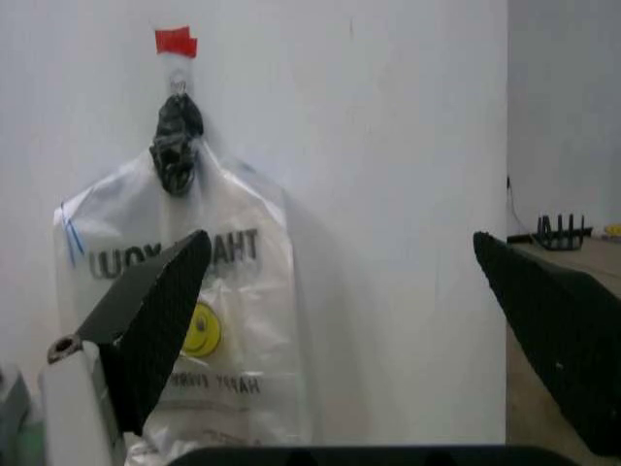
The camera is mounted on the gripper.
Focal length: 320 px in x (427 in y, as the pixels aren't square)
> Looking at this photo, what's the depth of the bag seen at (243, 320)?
It's roughly 42.5 cm from the lens.
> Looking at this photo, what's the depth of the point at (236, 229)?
It's roughly 42.6 cm from the lens.
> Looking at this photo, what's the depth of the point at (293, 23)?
It's roughly 46.6 cm from the lens.
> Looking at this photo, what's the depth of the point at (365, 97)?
It's roughly 48.2 cm from the lens.
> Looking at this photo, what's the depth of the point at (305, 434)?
It's roughly 41.1 cm from the lens.
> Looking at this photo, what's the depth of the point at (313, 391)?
It's roughly 51.7 cm from the lens.
